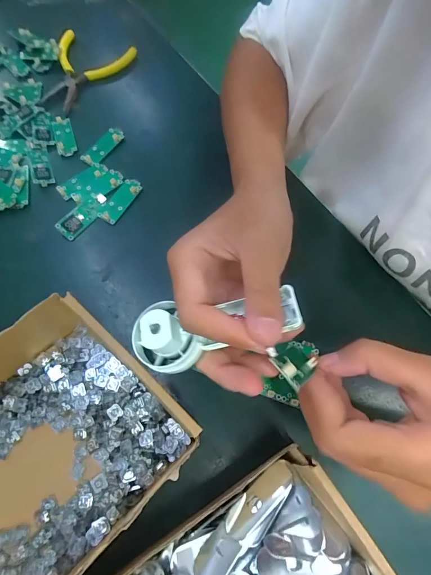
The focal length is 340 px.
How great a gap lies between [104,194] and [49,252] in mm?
75

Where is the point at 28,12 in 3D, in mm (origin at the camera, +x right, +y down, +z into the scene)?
(-240, -353, 438)

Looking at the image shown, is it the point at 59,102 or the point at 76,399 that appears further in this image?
the point at 59,102

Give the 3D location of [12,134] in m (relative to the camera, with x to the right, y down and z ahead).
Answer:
(-0.208, -0.157, 0.350)

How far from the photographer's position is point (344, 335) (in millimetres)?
342

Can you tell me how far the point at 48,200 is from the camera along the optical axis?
1.069ft

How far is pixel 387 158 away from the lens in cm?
24.0

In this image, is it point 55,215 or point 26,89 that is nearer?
point 55,215

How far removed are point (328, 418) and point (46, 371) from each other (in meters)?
0.205

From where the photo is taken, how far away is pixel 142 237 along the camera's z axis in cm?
32.4

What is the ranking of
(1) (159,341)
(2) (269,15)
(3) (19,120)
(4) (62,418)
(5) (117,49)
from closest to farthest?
(1) (159,341) → (4) (62,418) → (2) (269,15) → (3) (19,120) → (5) (117,49)

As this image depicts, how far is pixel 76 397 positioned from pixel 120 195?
0.611 feet

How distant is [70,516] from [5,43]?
1.607 ft

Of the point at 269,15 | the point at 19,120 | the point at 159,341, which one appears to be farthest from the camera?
the point at 19,120

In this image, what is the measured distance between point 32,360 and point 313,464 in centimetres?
21.3

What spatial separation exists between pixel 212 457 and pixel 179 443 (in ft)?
0.104

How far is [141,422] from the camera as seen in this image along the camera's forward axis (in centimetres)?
24.7

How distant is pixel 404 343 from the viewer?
316 mm

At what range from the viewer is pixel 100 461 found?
23.9 cm

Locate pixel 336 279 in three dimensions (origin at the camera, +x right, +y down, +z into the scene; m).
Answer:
(0.124, -0.008, 0.351)

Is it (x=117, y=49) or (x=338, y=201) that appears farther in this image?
(x=117, y=49)

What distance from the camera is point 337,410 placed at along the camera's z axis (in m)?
0.166

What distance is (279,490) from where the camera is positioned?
0.681 feet
